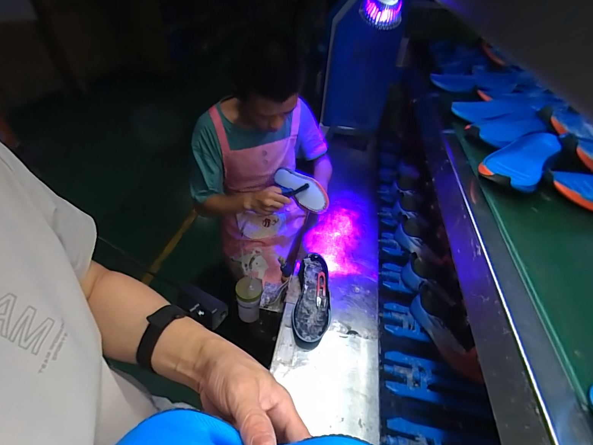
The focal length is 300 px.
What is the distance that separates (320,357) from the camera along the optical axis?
0.678 metres

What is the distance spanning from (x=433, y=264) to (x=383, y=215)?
0.329 meters

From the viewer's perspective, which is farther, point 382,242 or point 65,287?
point 382,242

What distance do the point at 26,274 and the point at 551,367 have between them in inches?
18.52

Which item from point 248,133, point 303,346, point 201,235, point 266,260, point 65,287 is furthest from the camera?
point 201,235

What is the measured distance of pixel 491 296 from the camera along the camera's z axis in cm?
37.3

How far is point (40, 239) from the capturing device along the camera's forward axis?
9.38 inches

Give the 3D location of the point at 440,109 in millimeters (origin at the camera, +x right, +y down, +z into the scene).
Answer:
(451, -352, 926)

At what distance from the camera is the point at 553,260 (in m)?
0.426

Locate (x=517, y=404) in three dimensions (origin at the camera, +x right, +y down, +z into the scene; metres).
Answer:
(0.225, 0.186, 0.302)

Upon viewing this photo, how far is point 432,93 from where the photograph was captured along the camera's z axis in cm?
91.3

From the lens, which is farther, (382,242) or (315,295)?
(382,242)

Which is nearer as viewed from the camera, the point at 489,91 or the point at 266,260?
the point at 489,91

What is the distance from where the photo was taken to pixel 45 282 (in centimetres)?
22.7

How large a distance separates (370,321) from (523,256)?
415 millimetres

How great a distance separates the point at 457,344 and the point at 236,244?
760 millimetres

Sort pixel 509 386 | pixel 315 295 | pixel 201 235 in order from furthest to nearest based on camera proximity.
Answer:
pixel 201 235 → pixel 315 295 → pixel 509 386

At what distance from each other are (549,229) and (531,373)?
29.7 centimetres

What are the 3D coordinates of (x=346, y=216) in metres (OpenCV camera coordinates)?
(0.169, -0.019, 1.010)

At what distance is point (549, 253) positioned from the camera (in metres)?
0.433

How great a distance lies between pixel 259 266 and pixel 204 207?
28.1 cm

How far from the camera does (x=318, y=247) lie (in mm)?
907

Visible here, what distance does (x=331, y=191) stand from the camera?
1.119m
